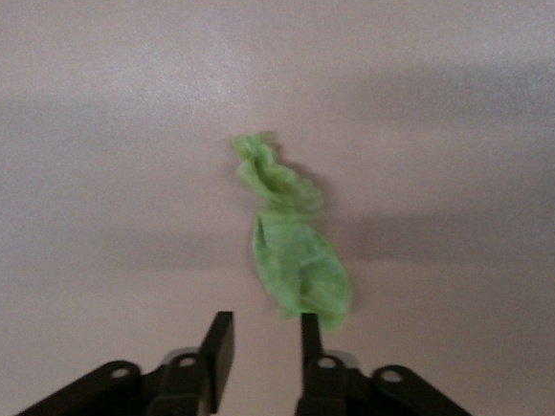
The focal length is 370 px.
| depth reading for the surface at (318,3) (cm) | 22.0 |
| the surface at (479,409) depth (from camera) (cm) | 29.5 |
| true distance the surface at (479,409) to the surface at (68,161) (cm) | 37.4 |
| the surface at (68,161) distance to camera (cm) | 27.1 |
